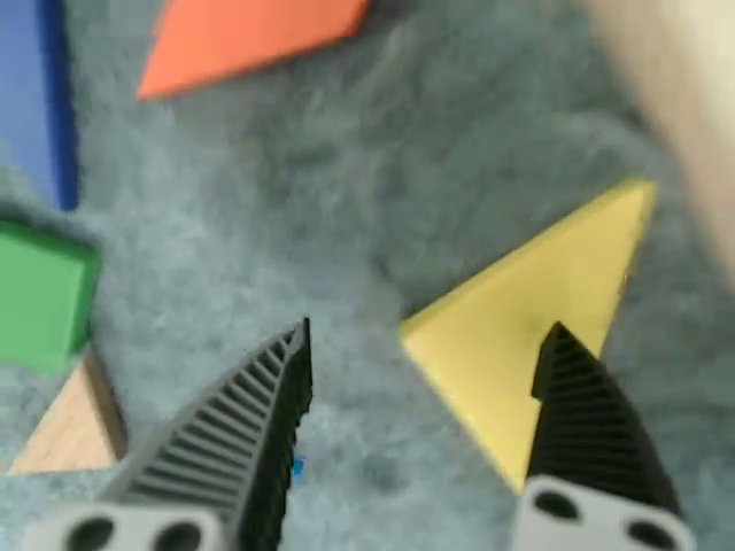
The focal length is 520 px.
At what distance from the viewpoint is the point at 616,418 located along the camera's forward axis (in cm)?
8.9

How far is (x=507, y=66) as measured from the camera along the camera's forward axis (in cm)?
11.0

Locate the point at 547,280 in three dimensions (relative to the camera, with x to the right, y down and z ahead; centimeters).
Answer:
(4.4, 0.3, 11.9)

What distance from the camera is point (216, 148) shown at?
4.69 inches

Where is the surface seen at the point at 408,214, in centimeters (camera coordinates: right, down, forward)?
(1.2, -1.3, 12.3)

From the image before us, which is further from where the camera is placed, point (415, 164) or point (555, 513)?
point (415, 164)

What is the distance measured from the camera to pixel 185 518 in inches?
2.71

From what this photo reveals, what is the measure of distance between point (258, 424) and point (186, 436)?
0.039 feet

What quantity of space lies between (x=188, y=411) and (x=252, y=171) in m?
0.06

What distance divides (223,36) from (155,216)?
0.05 m

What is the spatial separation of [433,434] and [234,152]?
9.1 cm

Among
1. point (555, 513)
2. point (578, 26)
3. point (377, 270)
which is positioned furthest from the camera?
point (377, 270)

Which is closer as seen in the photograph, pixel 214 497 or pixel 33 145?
pixel 214 497

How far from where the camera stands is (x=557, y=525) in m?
0.07

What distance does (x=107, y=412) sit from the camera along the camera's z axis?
0.14 m

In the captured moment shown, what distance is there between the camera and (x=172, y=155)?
12.0 centimetres

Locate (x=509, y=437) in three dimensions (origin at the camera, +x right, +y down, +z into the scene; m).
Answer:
(0.039, 0.043, 0.133)

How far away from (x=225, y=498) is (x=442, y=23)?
96 mm

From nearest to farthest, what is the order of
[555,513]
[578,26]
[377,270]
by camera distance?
[555,513]
[578,26]
[377,270]

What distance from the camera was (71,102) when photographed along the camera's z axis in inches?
4.47

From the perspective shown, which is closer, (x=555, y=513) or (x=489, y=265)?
(x=555, y=513)

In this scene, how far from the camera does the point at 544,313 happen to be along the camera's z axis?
0.12m
